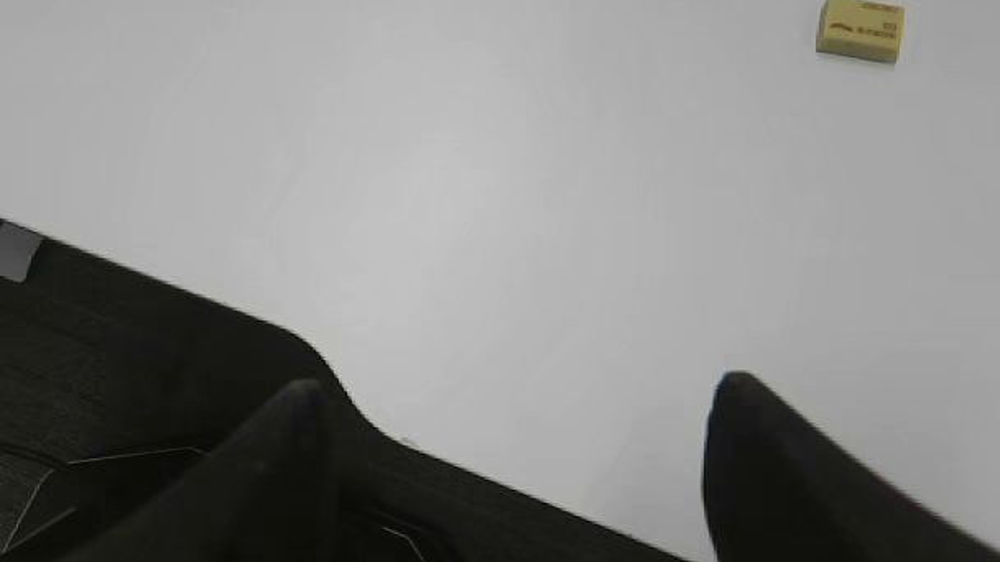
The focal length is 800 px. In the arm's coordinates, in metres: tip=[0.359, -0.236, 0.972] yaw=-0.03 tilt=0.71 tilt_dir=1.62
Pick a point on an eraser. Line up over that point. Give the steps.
Eraser: pixel (857, 28)
Where the gripper would land: (547, 477)
Gap right in the picture ≈ 0.133 m
Gap up in the picture ≈ 0.179 m
Picture right, in the arm's axes = (cos(yaw), sin(yaw)) = (cos(-0.03), sin(-0.03)) = (1.000, -0.030)
Picture up, in the arm's axes = (-sin(yaw), cos(yaw)) = (0.030, 1.000)
Move = gap right × picture right + gap up × picture up = 0.133 × (1.000, -0.030) + 0.179 × (0.030, 1.000) = (0.138, 0.175) m
New position = tip + move = (0.359, -0.236) + (0.138, 0.175) = (0.497, -0.061) m
Distance to move = √(0.138² + 0.175²) = 0.223 m
Lined up to begin with (within 0.02 m)? 0.223 ≥ 0.02, so no
